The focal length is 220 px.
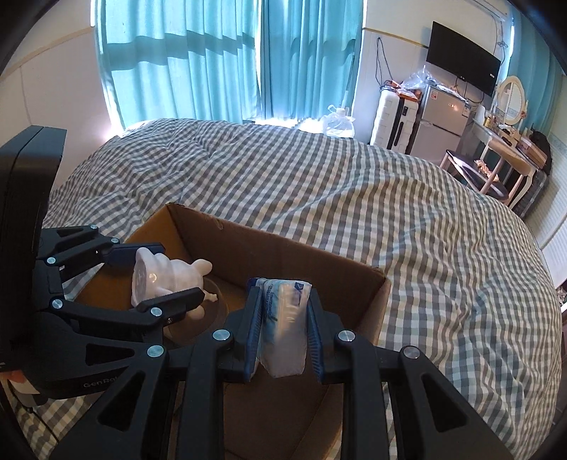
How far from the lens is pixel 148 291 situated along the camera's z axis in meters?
0.125

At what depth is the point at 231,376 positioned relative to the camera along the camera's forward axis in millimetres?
62

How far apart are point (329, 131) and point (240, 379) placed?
1.555m

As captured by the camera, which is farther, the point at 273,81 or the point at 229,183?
the point at 273,81

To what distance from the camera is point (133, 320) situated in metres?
0.091

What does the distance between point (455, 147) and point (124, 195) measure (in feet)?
6.683

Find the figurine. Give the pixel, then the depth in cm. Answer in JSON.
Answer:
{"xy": [167, 280], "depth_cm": 13.9}

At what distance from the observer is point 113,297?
0.158m

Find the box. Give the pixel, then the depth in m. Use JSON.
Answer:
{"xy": [284, 248], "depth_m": 0.164}

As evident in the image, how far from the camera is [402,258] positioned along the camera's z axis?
25.5 cm

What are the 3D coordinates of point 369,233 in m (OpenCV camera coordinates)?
(0.118, -0.006, 0.284)

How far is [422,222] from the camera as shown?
0.293m

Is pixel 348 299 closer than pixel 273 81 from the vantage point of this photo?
Yes

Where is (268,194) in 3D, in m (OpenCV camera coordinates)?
(-0.024, -0.069, 0.338)

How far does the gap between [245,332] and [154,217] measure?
0.168 metres

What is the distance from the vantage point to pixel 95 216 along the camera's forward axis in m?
0.250

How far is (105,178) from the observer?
12.08 inches

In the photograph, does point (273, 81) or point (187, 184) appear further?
point (273, 81)

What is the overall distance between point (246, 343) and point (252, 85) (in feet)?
7.144
